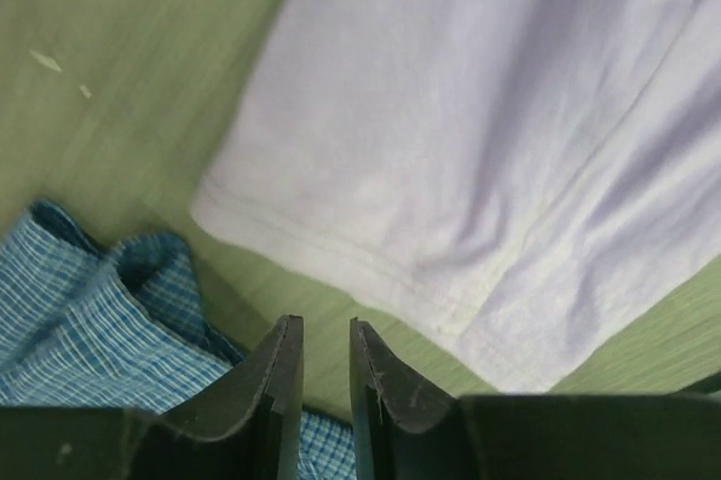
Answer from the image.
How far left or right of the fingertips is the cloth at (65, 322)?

left: 0.129 meters

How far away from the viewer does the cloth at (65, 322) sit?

roughly 0.233 meters

